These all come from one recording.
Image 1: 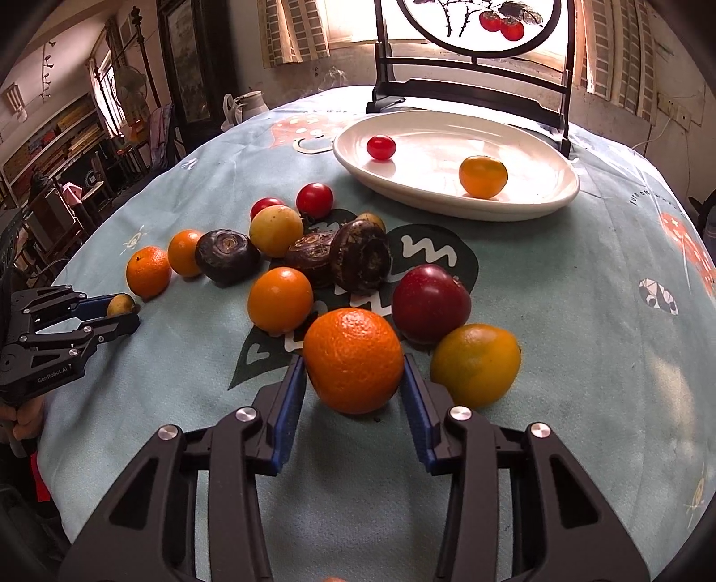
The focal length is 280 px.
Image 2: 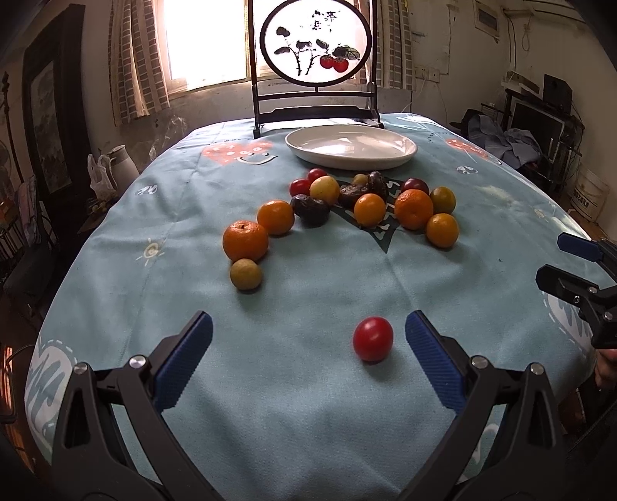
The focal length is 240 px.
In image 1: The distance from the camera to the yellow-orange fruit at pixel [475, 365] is 9.9 cm.
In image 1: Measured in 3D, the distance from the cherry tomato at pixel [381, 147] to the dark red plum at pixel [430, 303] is 19.9 cm.
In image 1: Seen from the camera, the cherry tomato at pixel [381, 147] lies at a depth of 25.0 cm.
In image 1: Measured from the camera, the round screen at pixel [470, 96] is 36.7 cm away.
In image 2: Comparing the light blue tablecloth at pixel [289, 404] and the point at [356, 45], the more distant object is the point at [356, 45].
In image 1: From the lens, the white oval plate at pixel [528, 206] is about 15.2 cm away.
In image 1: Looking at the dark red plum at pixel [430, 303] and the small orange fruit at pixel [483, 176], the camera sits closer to the dark red plum.
